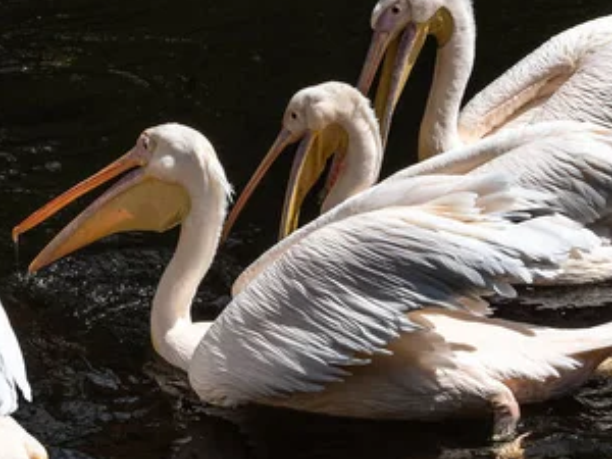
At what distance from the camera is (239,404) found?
5.41 metres

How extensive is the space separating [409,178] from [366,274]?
703mm

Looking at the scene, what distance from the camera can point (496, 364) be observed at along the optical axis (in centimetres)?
520

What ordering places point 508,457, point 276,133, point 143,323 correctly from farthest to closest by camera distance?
point 276,133
point 143,323
point 508,457

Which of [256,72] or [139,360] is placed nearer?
[139,360]

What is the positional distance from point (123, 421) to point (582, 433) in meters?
1.34

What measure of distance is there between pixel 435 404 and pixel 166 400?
84cm

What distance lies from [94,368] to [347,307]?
0.98 meters

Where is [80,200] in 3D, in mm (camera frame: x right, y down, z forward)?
(-850, -108, 6844)

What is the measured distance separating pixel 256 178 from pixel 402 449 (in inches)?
57.2

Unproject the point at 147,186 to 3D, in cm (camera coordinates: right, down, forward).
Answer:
(-50, -14, 576)

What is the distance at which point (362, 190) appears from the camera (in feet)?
20.2

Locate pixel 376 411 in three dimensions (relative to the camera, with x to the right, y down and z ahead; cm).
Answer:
(20, 53, 527)

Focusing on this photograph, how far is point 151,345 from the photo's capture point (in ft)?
19.0

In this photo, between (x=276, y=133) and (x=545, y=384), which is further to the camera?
(x=276, y=133)

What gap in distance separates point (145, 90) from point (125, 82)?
13cm

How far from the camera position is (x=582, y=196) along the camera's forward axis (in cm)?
565

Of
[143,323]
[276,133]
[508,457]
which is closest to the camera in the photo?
[508,457]

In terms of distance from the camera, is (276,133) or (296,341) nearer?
(296,341)

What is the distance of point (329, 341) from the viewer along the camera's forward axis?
508cm

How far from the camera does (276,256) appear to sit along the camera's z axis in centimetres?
554

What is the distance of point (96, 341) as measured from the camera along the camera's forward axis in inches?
228

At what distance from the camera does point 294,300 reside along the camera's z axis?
16.9 feet
